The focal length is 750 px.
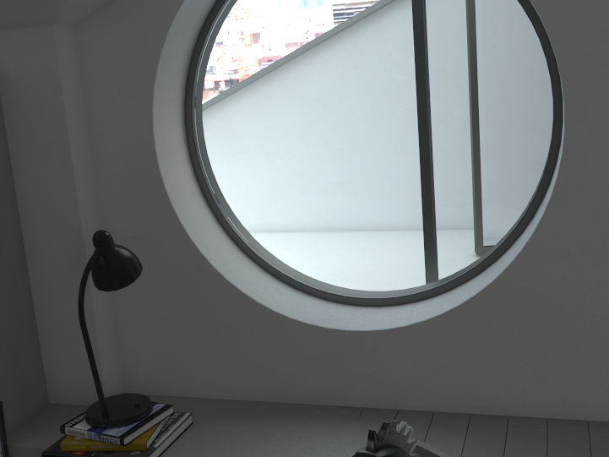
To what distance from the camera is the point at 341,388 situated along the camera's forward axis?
2802 mm

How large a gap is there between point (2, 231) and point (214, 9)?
1.17 m

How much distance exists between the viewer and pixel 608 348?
8.09 feet

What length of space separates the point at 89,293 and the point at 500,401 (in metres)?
1.59

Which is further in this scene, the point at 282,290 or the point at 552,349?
the point at 282,290

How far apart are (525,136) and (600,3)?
4723cm

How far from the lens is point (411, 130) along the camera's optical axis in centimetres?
2268

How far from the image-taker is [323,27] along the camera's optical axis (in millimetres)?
34066

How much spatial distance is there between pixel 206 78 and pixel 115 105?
31.7 m

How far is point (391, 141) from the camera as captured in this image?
74.9ft

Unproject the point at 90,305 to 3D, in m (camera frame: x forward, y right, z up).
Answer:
(2.92, -0.83, -0.30)

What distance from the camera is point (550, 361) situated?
2538 mm

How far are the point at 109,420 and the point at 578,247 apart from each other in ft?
5.48

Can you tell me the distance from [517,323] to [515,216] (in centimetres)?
4695

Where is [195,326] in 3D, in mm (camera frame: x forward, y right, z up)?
(2942, -427, -384)

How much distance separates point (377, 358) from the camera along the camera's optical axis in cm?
273

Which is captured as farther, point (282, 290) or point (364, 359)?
point (282, 290)

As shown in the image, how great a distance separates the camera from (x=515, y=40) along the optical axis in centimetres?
4672

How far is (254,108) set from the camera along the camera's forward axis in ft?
75.9

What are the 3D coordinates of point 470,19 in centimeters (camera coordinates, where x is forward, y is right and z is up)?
(3730, 832, 1046)

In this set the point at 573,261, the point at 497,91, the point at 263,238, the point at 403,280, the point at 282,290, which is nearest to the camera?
the point at 573,261

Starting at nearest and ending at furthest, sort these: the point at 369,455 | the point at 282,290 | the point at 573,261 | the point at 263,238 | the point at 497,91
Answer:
the point at 369,455 < the point at 573,261 < the point at 282,290 < the point at 263,238 < the point at 497,91

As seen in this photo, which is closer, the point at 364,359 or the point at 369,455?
the point at 369,455
